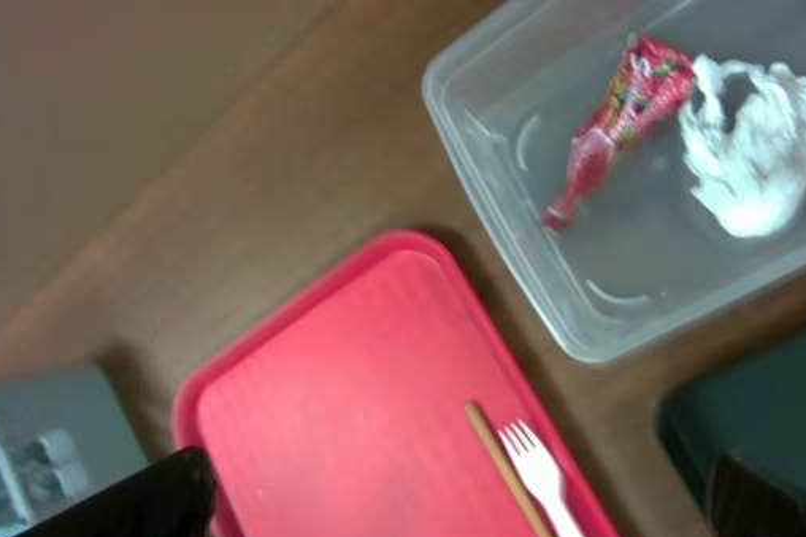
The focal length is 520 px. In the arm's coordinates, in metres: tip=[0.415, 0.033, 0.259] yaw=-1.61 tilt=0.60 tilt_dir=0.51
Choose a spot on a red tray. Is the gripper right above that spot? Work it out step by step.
Red tray: pixel (322, 410)
Going straight down, the gripper lands at: (594, 364)
Error right in the picture ≈ -0.213 m
Error up in the picture ≈ -0.045 m
Picture right, in the arm's axes = (cos(yaw), sin(yaw)) = (cos(-1.61), sin(-1.61)) = (-0.039, -0.999)
Picture up, in the arm's axes = (-sin(yaw), cos(yaw)) = (0.999, -0.039)
Move = error right × picture right + error up × picture up = -0.213 × (-0.039, -0.999) + (-0.045) × (0.999, -0.039) = (-0.037, 0.215) m
New position = tip + move = (0.415, 0.033) + (-0.037, 0.215) = (0.378, 0.248) m
Length of the move = √((-0.037)² + 0.215²) = 0.218 m
Lined up (within 0.02 m)? 0.218 ≥ 0.02, so no
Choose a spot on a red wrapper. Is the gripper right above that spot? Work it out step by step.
Red wrapper: pixel (649, 89)
Going straight down, the gripper lands at: (594, 364)
Error right in the picture ≈ 0.038 m
Error up in the picture ≈ 0.176 m
Picture right, in the arm's axes = (cos(yaw), sin(yaw)) = (cos(-1.61), sin(-1.61)) = (-0.039, -0.999)
Picture up, in the arm's axes = (-sin(yaw), cos(yaw)) = (0.999, -0.039)
Move = error right × picture right + error up × picture up = 0.038 × (-0.039, -0.999) + 0.176 × (0.999, -0.039) = (0.174, -0.045) m
New position = tip + move = (0.415, 0.033) + (0.174, -0.045) = (0.589, -0.012) m
Length of the move = √(0.174² + (-0.045)²) = 0.180 m
Lined up (within 0.02 m)? 0.180 ≥ 0.02, so no
